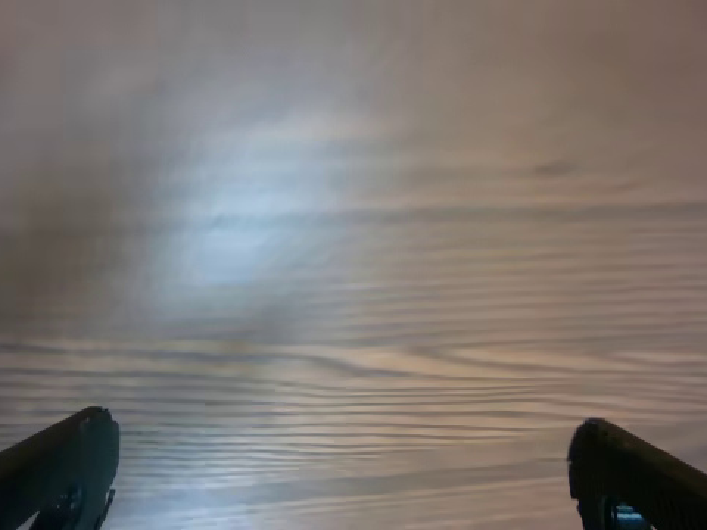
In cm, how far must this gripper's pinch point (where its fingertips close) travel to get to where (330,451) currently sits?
17.0

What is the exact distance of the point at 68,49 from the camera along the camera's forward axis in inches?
7.72

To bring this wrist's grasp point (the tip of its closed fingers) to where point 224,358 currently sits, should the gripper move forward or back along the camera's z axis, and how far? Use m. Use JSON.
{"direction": "forward", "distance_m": 0.133}

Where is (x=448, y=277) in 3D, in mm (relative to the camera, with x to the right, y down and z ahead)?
(54, 7, 275)

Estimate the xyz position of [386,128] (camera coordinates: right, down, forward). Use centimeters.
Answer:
(1.8, -7.2, 25.5)

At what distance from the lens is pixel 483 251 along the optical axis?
28.4cm

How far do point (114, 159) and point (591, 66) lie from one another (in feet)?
0.950

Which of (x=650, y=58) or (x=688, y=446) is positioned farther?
(x=688, y=446)

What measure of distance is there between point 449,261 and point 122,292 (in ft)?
0.560

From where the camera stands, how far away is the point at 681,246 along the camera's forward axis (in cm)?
35.3

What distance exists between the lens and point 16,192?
0.629 feet

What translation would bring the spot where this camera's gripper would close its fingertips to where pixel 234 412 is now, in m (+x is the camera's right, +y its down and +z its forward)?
(-0.056, 0.038, 0.136)

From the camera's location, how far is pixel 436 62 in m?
0.264

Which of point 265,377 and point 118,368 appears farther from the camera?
point 265,377

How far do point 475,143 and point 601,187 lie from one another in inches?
4.14

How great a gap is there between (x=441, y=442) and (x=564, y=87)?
9.12 inches

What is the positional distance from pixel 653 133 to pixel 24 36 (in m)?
0.373

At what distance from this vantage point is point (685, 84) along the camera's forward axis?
0.345 metres

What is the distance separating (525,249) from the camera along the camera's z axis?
0.971 feet

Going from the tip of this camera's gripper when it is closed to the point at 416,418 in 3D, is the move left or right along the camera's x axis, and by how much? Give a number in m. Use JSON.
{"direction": "right", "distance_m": 0.037}

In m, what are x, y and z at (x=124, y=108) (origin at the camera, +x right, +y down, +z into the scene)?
(-0.099, -0.068, 0.206)

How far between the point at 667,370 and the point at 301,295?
0.291m

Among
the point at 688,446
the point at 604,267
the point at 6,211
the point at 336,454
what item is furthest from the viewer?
the point at 688,446

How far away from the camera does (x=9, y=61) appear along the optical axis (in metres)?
0.188

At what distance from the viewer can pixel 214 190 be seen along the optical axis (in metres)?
0.222

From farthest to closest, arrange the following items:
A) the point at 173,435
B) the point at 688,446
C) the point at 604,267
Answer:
the point at 688,446 > the point at 604,267 > the point at 173,435

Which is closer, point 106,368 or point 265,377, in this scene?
point 106,368
